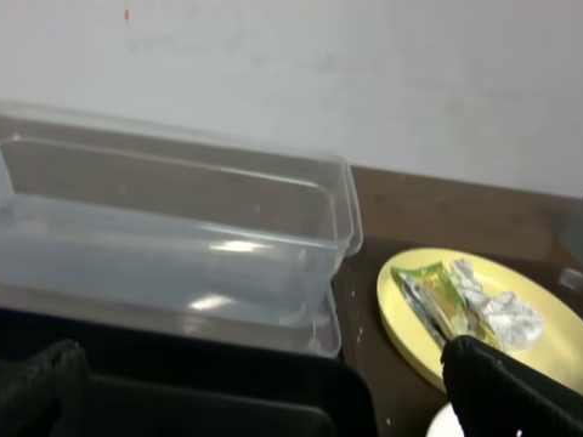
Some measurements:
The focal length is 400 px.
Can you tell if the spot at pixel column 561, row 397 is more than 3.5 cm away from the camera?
yes
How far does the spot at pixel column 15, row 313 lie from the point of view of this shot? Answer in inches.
Roughly 9.2 in from the viewpoint.
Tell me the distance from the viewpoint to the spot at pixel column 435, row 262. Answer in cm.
About 40.1 cm.
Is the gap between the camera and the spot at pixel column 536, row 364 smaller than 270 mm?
no
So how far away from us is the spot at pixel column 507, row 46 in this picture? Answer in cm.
Looks like 54.6 cm.
